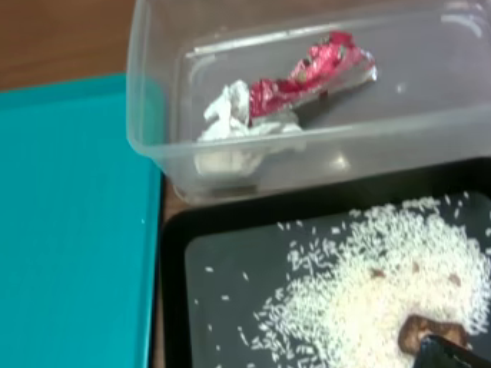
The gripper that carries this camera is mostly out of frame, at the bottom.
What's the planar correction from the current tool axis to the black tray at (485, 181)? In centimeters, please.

Right 22.5 cm and down 6.9 cm

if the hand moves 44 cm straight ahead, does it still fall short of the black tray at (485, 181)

No

